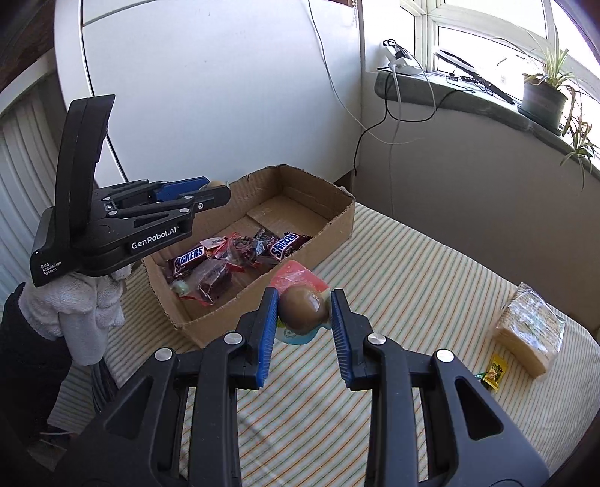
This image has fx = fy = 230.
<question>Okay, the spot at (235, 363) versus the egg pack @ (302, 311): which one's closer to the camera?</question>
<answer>the spot at (235, 363)</answer>
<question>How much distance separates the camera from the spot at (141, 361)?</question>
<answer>around 0.199 metres</answer>
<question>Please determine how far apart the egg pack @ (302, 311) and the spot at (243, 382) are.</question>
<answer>around 0.047 metres</answer>
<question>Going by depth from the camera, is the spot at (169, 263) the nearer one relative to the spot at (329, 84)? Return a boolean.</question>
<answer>true</answer>
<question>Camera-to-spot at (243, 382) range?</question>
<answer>around 0.063 metres</answer>
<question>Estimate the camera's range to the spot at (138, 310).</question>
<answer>around 0.251 metres</answer>
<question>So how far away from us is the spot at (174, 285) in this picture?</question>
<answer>around 0.261 metres</answer>
